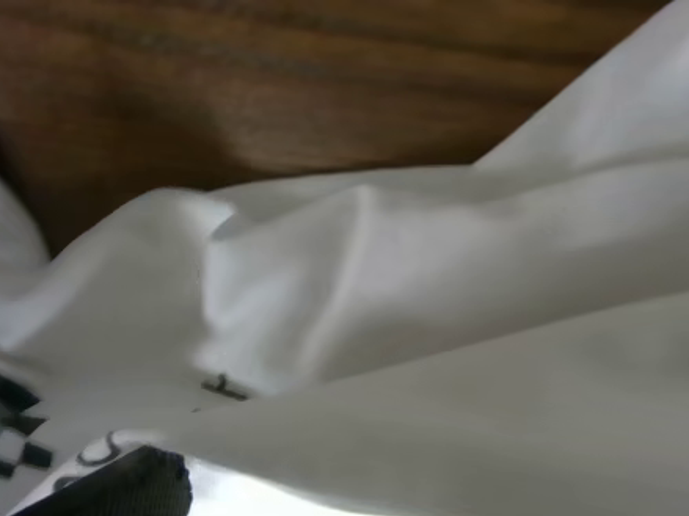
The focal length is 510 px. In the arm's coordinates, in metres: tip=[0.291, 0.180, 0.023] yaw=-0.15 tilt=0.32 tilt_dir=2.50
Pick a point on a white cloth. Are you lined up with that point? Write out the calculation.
White cloth: at (568, 344)
Going straight down, the gripper lands at: (449, 410)
Error right in the picture ≈ 0.024 m
Error up in the picture ≈ 0.017 m
Picture right, in the arm's axes = (cos(yaw), sin(yaw)) = (cos(-0.15), sin(-0.15)) = (0.989, -0.149)
Picture up, in the arm's axes = (-sin(yaw), cos(yaw)) = (0.149, 0.989)
Move = error right × picture right + error up × picture up = 0.024 × (0.989, -0.149) + 0.017 × (0.149, 0.989) = (0.026, 0.013) m
Goal = tip + move = (0.291, 0.180) + (0.026, 0.013) = (0.317, 0.193) m
Distance to move = √(0.026² + 0.013²) = 0.029 m
Lined up (within 0.02 m)? 0.029 ≥ 0.02, so no
